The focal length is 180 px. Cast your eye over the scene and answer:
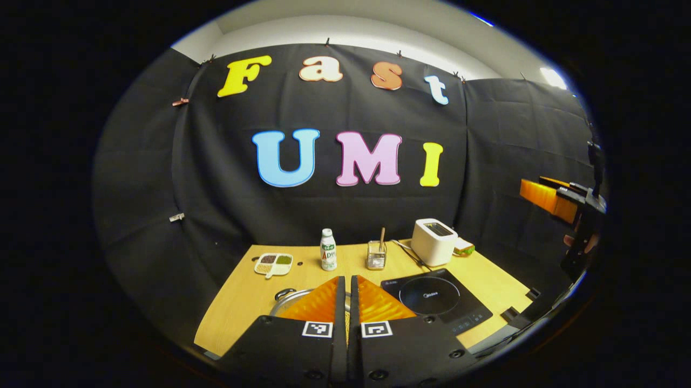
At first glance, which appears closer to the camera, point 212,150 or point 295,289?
point 295,289

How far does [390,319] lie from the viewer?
0.070 meters

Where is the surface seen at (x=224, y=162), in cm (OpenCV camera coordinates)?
(-61.5, -19.8, 70.2)

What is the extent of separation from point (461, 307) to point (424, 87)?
128.6 centimetres

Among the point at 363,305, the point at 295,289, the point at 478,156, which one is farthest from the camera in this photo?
the point at 478,156

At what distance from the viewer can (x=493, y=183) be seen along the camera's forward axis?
2.736 feet

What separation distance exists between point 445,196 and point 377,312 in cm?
113.2

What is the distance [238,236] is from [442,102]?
1.575 m

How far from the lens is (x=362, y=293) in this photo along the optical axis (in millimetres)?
109

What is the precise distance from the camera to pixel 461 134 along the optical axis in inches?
36.62

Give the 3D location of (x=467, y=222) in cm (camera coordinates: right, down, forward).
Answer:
(89.1, 20.6, 101.9)

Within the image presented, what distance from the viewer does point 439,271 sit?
50.6 cm

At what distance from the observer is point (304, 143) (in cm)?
79.1

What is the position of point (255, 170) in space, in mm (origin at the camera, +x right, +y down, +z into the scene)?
(-439, -150, 762)

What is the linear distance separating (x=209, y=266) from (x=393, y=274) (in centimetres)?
101.4

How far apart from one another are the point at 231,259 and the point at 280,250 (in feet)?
1.206

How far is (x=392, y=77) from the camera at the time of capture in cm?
78.5

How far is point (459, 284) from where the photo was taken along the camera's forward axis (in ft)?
1.351

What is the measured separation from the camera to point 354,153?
0.852m

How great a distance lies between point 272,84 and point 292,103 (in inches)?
7.46

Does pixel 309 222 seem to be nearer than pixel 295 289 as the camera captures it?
No

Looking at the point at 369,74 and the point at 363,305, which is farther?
the point at 369,74

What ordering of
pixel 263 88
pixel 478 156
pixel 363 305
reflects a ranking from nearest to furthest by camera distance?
pixel 363 305, pixel 263 88, pixel 478 156
